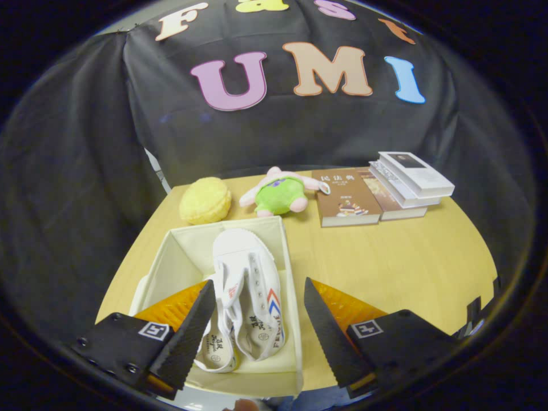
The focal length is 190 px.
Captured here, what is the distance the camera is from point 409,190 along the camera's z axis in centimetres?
45.5

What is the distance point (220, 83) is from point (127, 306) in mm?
945

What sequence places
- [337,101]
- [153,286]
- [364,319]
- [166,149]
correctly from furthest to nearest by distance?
[166,149] > [337,101] > [153,286] > [364,319]

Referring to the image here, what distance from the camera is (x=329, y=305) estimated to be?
99mm

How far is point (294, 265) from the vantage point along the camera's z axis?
0.400 meters

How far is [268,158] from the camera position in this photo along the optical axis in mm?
844

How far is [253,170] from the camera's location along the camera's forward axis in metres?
0.884

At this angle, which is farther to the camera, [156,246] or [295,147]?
[295,147]

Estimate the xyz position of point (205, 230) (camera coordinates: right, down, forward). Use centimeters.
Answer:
(-11.3, 4.6, 29.1)

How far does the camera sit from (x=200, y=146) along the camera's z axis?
30.93 inches

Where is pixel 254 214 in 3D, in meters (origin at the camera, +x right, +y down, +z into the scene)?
(-0.060, 0.033, 0.572)

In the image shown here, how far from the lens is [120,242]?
563 millimetres

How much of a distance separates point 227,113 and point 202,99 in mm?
139

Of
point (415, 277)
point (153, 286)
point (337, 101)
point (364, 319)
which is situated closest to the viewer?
point (364, 319)

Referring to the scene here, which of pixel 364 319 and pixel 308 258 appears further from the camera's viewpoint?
pixel 308 258

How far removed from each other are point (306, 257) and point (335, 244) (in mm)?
84

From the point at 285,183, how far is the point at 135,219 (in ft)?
2.220

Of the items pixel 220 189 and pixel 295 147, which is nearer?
pixel 220 189

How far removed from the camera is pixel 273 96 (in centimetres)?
64.6

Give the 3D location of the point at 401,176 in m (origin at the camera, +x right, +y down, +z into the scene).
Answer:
(0.413, -0.111, 0.500)

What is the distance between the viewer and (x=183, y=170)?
2.834 ft

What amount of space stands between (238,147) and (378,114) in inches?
26.73

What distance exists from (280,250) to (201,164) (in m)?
0.720
